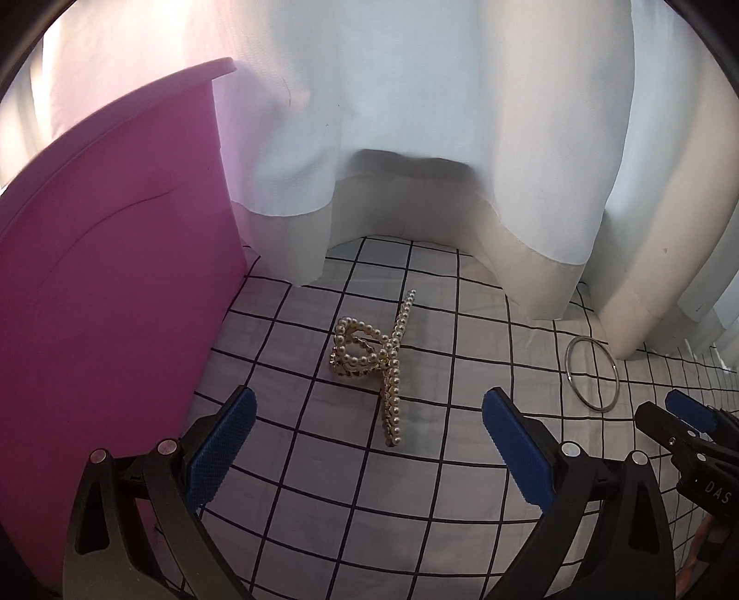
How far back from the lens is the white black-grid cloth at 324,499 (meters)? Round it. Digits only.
0.14
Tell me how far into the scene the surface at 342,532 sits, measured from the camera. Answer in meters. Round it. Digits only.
0.12
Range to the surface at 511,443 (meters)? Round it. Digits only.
0.08
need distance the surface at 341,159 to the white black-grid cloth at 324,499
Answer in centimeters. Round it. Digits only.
25
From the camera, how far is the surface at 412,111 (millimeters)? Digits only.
187
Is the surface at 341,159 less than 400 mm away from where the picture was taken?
Yes
